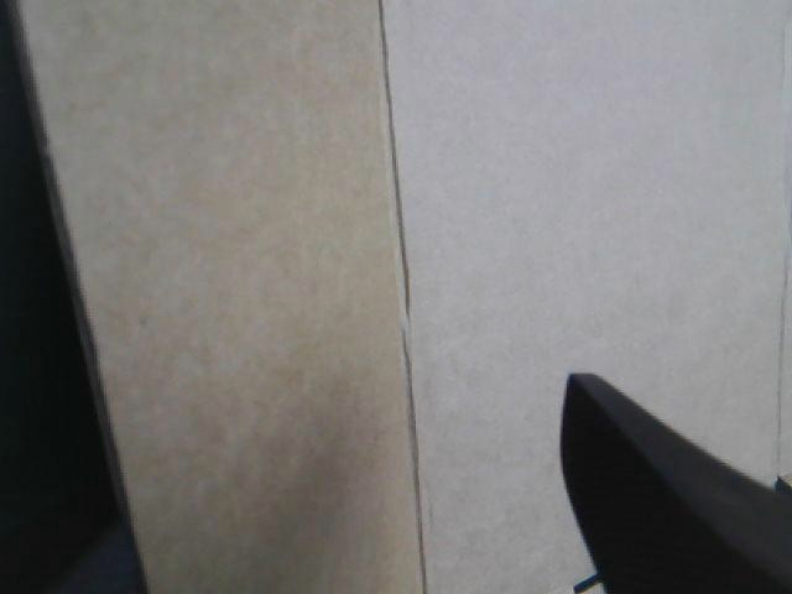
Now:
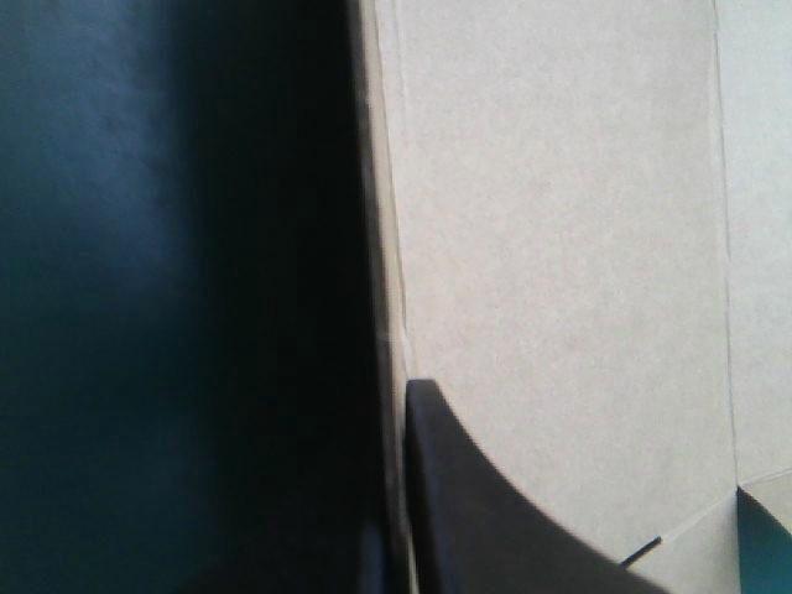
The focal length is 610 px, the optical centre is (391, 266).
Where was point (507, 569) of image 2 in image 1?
on the gripper
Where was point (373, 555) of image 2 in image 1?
on the gripper
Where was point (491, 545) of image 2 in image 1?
on the gripper
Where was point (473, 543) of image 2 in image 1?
on the gripper
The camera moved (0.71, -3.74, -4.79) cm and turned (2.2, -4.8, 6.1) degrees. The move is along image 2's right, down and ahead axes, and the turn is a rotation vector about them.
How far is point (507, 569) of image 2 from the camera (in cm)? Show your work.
Same point in image 1: it moves with the camera, so can't triangulate
Depth by eye ≈ 6.1 cm
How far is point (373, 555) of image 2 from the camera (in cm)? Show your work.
Same point in image 1: it moves with the camera, so can't triangulate
Depth by eye ≈ 6.5 cm
